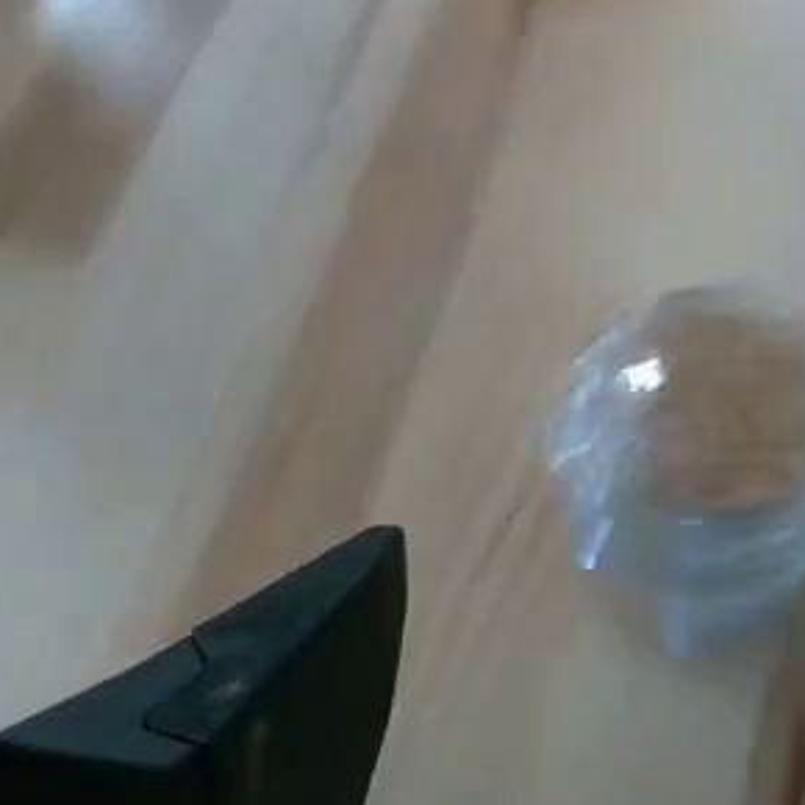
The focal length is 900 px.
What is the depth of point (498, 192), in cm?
20.0
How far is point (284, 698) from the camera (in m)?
0.070
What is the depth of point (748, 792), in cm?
14.3
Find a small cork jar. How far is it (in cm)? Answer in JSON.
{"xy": [706, 456], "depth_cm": 16.1}
